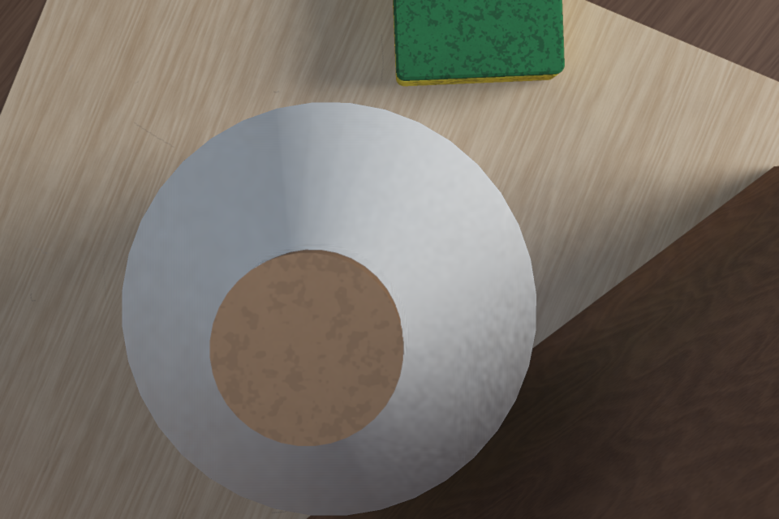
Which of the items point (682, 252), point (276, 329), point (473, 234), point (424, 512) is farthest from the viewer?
point (682, 252)

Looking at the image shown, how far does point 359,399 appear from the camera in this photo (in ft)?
0.691

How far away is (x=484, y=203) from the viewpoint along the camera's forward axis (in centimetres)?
27.9

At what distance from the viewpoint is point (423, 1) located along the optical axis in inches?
19.22

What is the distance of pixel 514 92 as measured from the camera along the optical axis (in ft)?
1.701

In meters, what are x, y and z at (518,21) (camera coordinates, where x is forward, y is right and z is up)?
(0.489, 0.046, 0.085)

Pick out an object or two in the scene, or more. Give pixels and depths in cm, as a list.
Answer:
- bottle [329, 309]: 21.0 cm

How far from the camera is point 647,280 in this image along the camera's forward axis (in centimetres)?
48.6

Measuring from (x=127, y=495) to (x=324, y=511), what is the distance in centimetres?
25.5

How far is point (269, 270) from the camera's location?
210mm

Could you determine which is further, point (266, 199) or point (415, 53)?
point (415, 53)

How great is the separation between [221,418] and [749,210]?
0.892ft

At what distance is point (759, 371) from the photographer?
11.60 inches

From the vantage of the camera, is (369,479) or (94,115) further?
(94,115)

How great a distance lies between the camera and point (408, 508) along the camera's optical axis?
16.32 inches

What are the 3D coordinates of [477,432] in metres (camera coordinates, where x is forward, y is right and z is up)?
(0.282, 0.018, -0.036)

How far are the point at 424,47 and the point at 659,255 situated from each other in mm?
119

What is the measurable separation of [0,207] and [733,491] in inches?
13.96
